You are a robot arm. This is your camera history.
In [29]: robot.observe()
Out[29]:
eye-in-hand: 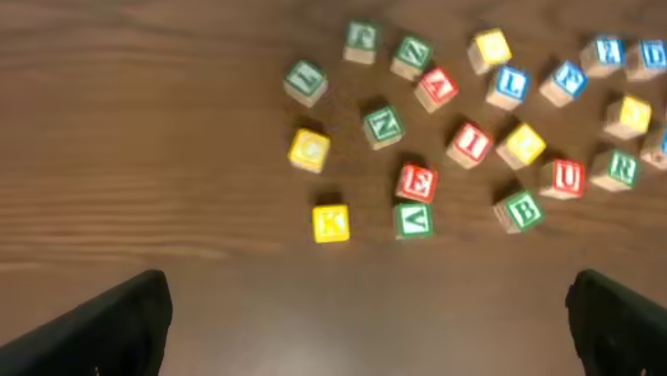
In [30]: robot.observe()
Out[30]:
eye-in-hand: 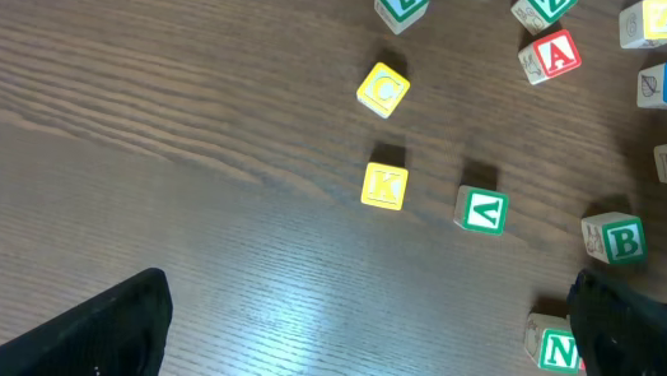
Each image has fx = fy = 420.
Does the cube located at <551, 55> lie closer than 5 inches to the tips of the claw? No
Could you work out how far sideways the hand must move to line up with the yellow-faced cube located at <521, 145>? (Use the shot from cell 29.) Right 6.0 inches
